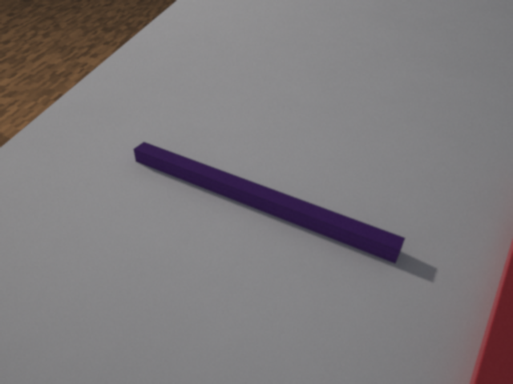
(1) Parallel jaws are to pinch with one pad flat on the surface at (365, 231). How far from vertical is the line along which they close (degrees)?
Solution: 1
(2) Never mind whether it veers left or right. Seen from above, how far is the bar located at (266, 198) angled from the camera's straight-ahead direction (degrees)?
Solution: 62
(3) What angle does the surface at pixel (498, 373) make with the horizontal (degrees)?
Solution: 0
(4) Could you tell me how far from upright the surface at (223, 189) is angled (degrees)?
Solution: 0
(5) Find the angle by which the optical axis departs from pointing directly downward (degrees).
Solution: 51
